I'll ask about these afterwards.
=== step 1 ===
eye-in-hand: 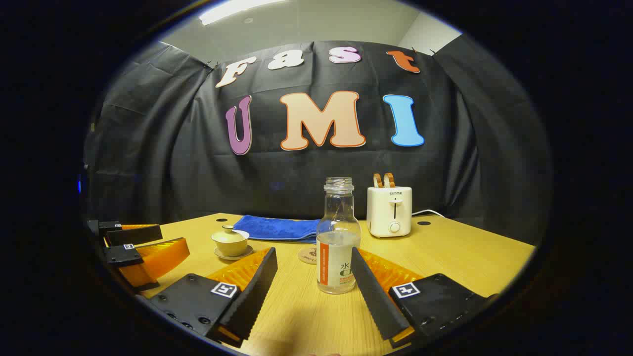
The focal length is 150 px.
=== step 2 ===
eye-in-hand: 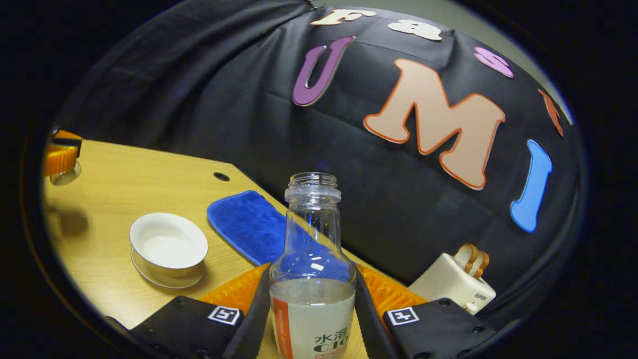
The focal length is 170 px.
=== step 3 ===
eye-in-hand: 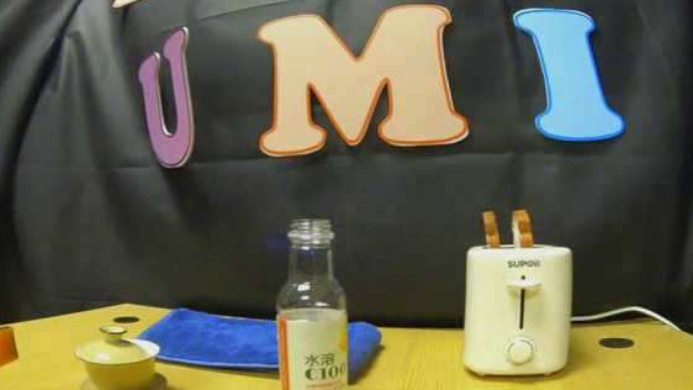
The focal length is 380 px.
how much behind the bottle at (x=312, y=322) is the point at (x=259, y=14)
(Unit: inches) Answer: 15.1 inches
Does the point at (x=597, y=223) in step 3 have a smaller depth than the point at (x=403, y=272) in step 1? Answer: no
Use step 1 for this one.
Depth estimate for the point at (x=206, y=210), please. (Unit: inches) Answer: 26.9 inches
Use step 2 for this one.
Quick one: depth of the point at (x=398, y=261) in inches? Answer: 14.8 inches
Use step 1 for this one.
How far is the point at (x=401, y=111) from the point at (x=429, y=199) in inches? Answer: 18.8 inches
